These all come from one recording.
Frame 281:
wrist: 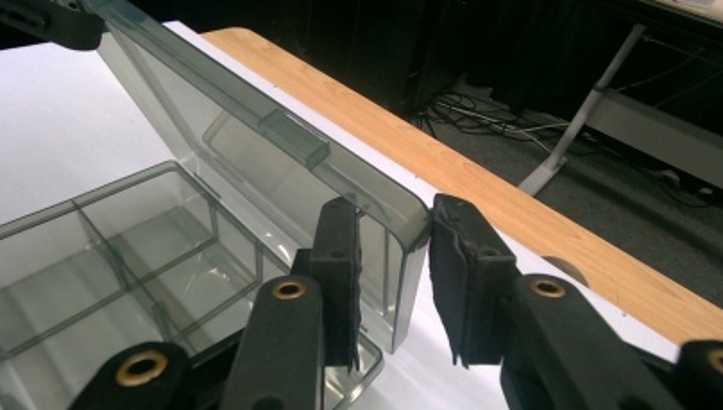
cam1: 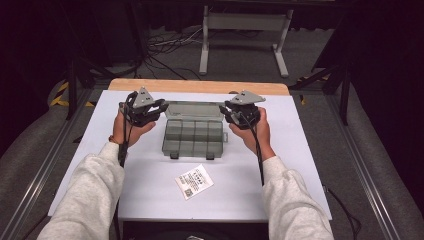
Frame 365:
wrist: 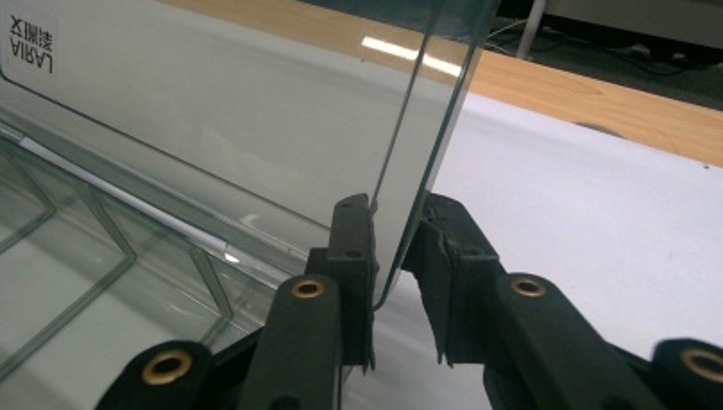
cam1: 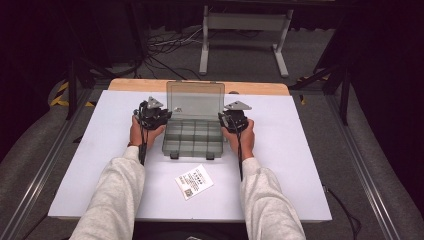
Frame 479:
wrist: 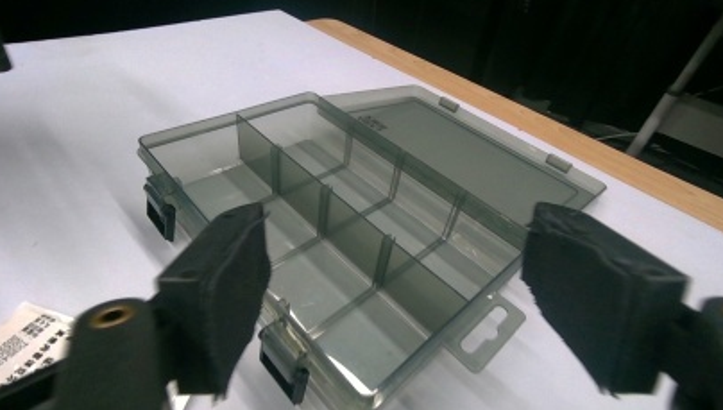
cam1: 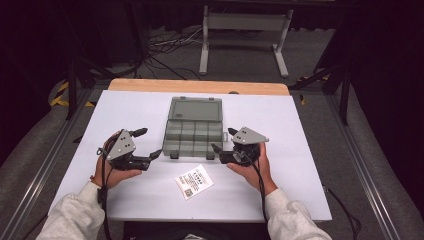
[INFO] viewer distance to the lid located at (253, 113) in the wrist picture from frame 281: 121 mm
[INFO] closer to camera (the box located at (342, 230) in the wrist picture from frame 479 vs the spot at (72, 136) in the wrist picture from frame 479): The box located at (342, 230) in the wrist picture from frame 479
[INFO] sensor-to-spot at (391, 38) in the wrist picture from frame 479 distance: 1503 mm
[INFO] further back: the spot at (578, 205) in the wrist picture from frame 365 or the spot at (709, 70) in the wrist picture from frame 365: The spot at (709, 70) in the wrist picture from frame 365
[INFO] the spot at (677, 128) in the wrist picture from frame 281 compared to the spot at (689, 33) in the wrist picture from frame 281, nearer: The spot at (689, 33) in the wrist picture from frame 281
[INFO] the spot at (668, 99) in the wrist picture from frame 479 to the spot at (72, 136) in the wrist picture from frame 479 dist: 1623 mm
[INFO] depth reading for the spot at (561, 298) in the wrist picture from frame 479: 81 mm
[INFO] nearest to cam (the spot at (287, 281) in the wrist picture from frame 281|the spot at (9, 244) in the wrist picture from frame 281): The spot at (287, 281) in the wrist picture from frame 281
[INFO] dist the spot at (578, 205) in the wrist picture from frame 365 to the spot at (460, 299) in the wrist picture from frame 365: 132 mm
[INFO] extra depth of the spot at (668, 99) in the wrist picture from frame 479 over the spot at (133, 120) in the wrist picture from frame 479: 971 mm
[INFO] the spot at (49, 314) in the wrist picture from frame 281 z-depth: 222 mm
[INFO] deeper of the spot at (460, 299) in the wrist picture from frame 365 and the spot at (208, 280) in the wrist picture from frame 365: The spot at (208, 280) in the wrist picture from frame 365
